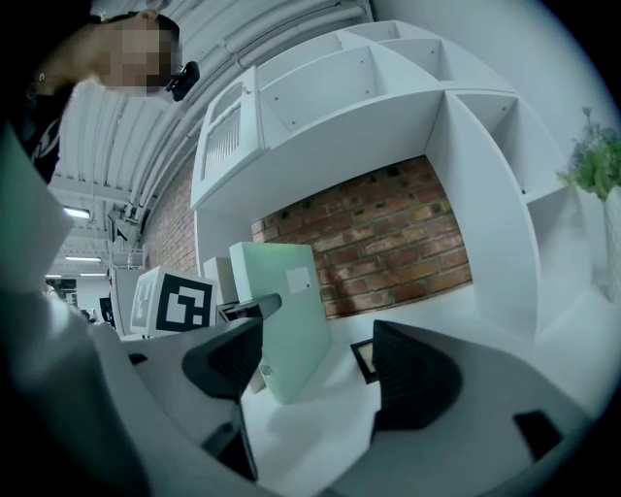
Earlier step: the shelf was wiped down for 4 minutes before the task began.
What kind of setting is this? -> An indoor room with white shelving and brick-patterned walls
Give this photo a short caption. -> Gripper beside a pale green object on a white shelf
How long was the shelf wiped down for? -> 4 minutes
Farther one, point (399,190) or point (271,325)? -> Point (399,190) is deeper.
Give me the depth of the point at (282,319). -> It's about 0.28 m away.
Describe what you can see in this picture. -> A fisheye view shows a gripper's dark-tipped fingers beside a pale green, flat, box-like object on a white shelf unit. Behind it is a brick-patterned wall, with a black-and-white marker cube on the left and a leafy plant on the right. A person with a blurred face is at the upper left, under a white ceiling with pipes.
How much distance separates the camera from point (394,165)? -> 0.45 m.
